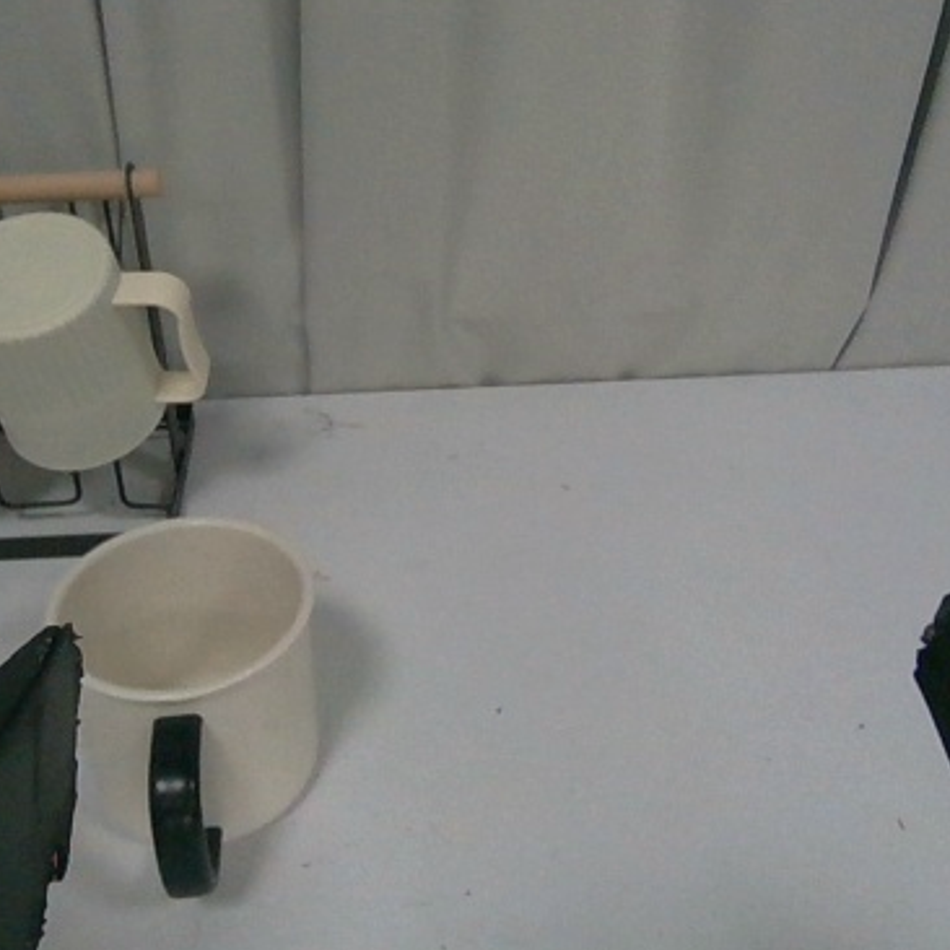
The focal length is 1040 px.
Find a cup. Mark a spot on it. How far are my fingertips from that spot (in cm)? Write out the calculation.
Where the fingertips would meet: pixel (456, 631), depth ≈ 10.0 cm
Cup: pixel (185, 613), depth ≈ 43.1 cm
Forward = object depth − fingertip depth = 43.1 − 10.0 = 33.1 cm
Right of the fingertips ≈ -8.7 cm
Down from the fingertips ≈ 6.7 cm
Distance = √(forward² + right² + down²) = √(33.1² + (-8.7)² + 6.7²) = 34.9 cm
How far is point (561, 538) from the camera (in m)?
0.537
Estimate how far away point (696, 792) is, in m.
0.398
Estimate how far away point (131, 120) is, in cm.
51.8
